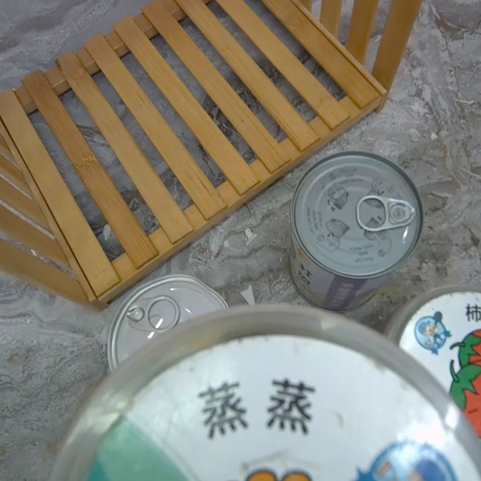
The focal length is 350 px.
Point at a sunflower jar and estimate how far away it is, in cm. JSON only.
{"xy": [275, 445], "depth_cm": 6.1}
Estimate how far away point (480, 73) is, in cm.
31.5
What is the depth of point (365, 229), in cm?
19.5
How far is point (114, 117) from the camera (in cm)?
29.3
